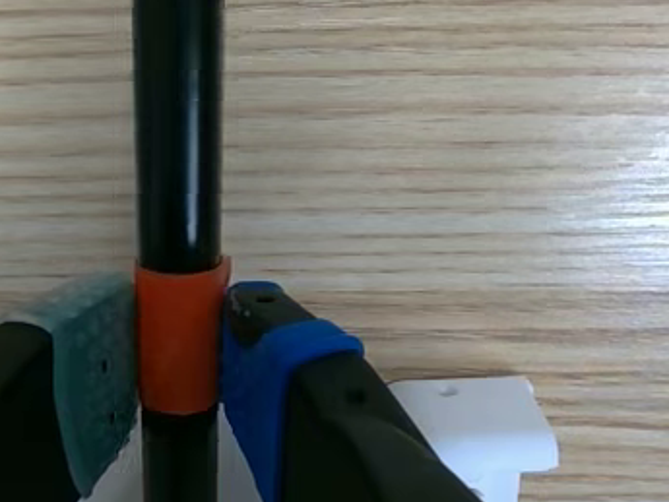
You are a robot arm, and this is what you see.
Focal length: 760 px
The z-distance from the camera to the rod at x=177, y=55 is 9.2cm.
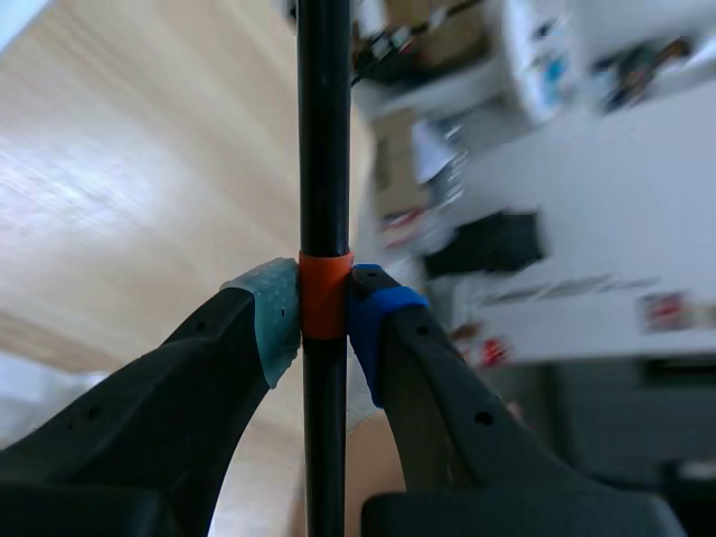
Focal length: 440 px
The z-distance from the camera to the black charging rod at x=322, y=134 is 10.0cm.
